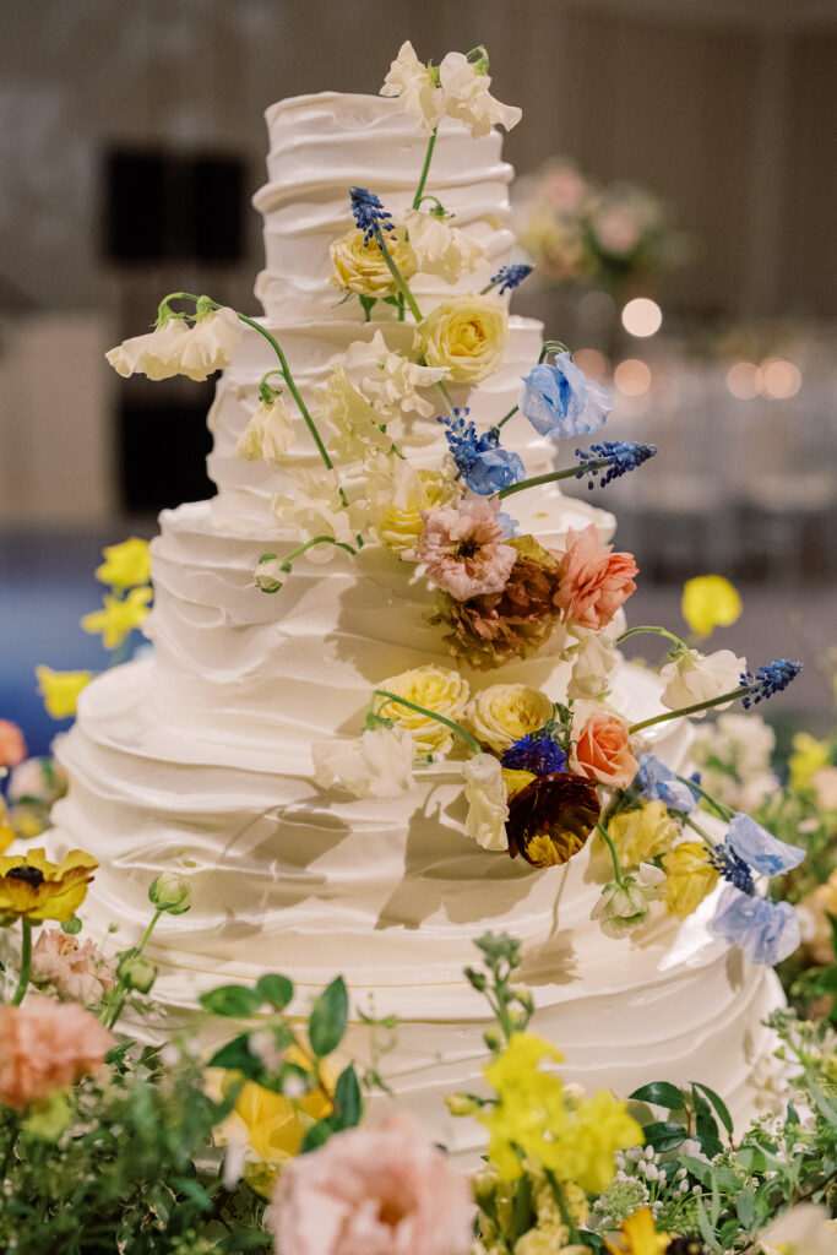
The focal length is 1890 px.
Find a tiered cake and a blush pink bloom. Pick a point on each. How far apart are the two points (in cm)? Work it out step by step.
Tiered cake: at (313, 680), depth ≈ 111.0 cm
Blush pink bloom: at (465, 549), depth ≈ 101.4 cm
Offset across the image ≈ 11.4 cm
Depth offset = 111.0 − 101.4 = 9.6 cm
Total distance = √(offset across the image² + depth offset²) = √(11.4² + 9.6²) = 14.9 cm
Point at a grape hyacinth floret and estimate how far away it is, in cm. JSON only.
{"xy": [615, 460], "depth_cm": 99.6}
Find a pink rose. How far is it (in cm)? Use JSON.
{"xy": [592, 580], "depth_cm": 102.4}
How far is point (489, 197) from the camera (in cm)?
115.6
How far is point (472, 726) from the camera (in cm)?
104.6
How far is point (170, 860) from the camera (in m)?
1.10
